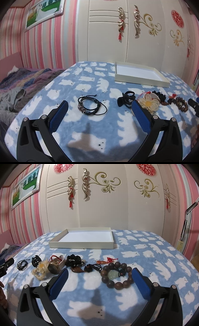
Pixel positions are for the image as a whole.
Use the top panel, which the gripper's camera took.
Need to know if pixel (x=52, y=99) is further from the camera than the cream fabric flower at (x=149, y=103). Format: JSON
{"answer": true}
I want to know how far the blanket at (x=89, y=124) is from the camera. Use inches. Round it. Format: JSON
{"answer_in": 6}
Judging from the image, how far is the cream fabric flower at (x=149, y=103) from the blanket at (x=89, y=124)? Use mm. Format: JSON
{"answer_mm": 164}
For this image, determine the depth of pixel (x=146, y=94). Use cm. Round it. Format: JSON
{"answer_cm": 20}
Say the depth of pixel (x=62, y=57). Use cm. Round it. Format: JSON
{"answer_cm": 123}
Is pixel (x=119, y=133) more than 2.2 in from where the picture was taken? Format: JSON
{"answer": true}
